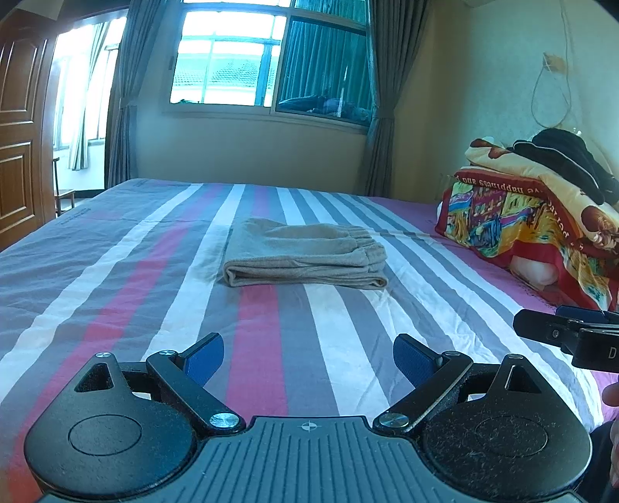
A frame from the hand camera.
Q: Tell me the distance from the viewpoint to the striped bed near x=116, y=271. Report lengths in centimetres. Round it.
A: Roughly 43 centimetres
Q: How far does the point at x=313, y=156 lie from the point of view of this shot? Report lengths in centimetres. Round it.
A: Roughly 200 centimetres
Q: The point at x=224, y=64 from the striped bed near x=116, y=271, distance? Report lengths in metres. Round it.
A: Roughly 2.06 metres
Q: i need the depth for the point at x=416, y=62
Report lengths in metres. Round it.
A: Roughly 1.77 metres
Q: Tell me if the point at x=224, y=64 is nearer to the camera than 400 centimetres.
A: Yep
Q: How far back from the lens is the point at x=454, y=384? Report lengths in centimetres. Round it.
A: Roughly 7 centimetres
